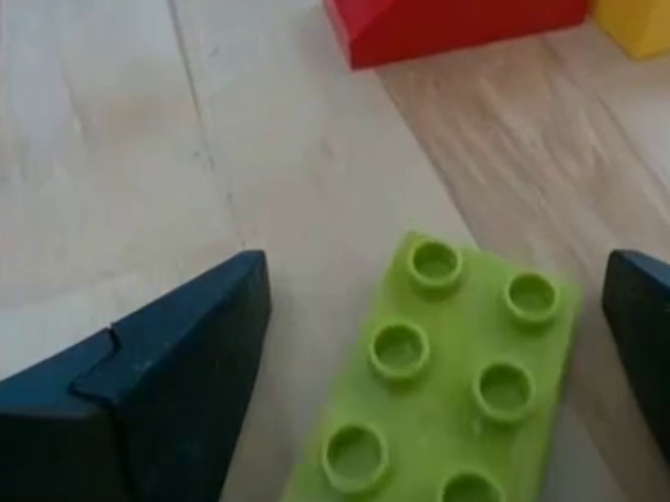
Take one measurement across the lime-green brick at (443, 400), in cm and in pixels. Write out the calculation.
Real size: about 2.9 cm
Opposite edges: (345, 368), (547, 435)
Apparent size = sqrt((547 - 345)^2 + (435 - 368)^2) = 213 px
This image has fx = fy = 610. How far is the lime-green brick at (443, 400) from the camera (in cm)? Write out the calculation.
Distance from the camera = focal length * real size / apparent size = 610 * 2.9 / 213 = 8.3 cm
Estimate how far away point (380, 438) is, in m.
0.08
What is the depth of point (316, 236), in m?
0.12
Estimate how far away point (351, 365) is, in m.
0.09
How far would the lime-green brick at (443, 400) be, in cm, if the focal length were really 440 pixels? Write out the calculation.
Distance from the camera = focal length * real size / apparent size = 440 * 2.9 / 213 = 6.0 cm
